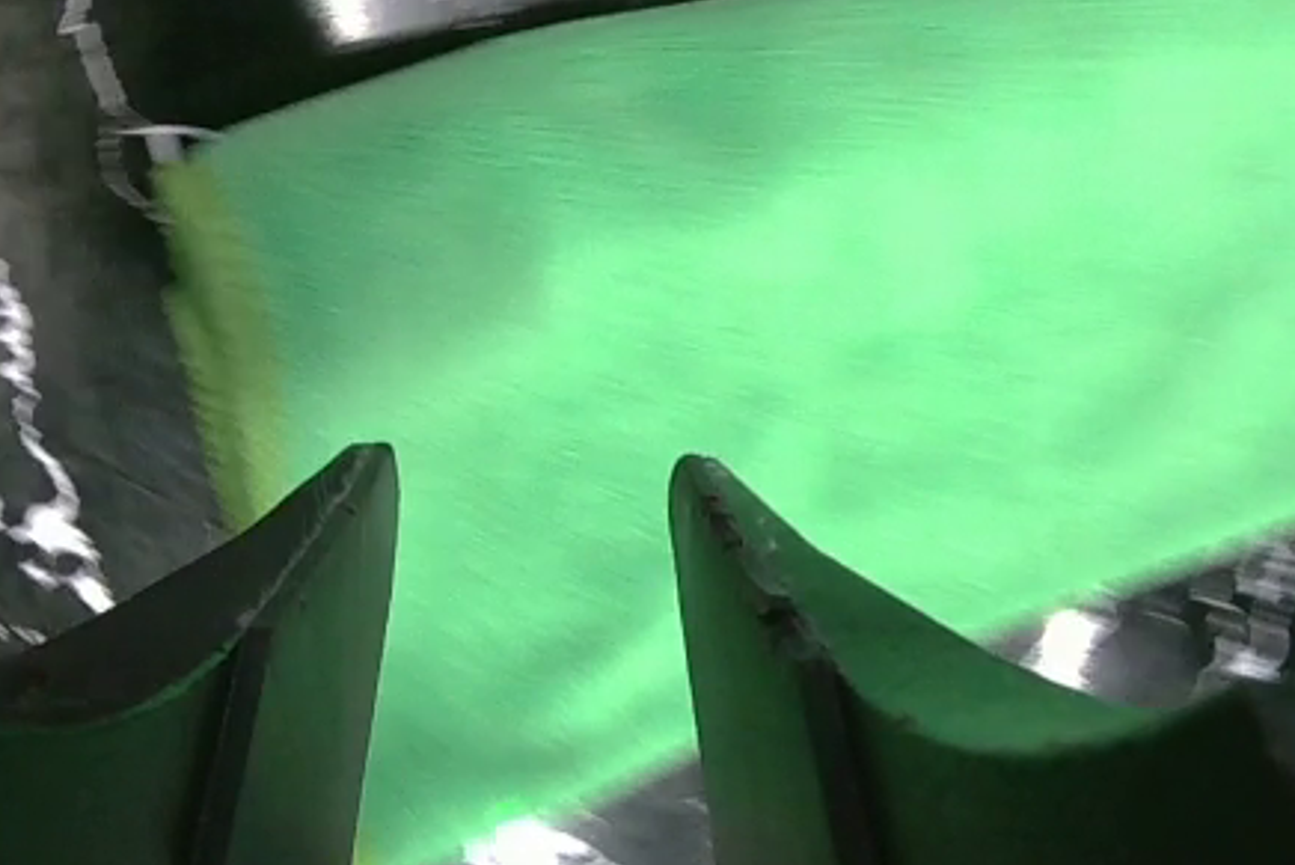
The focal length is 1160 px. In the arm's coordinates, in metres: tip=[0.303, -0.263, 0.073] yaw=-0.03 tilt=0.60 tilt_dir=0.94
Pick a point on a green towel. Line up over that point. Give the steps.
Green towel: pixel (1061, 266)
Spot straight below the gripper: (455, 383)
Error right in the picture ≈ 0.121 m
Error up in the picture ≈ 0.006 m
Picture right, in the arm's axes = (cos(yaw), sin(yaw)) = (cos(-0.03), sin(-0.03)) = (1.000, -0.030)
Picture up, in the arm's axes = (-sin(yaw), cos(yaw)) = (0.030, 1.000)
Move = error right * picture right + error up * picture up = 0.121 * (1.000, -0.030) + 0.006 * (0.030, 1.000) = (0.121, 0.002) m
New position = tip + move = (0.303, -0.263) + (0.121, 0.002) = (0.424, -0.261) m
Length of the move = sqrt(0.121^2 + 0.002^2) = 0.121 m
Lined up already (within 0.02 m)? 0.121 >= 0.02, so no
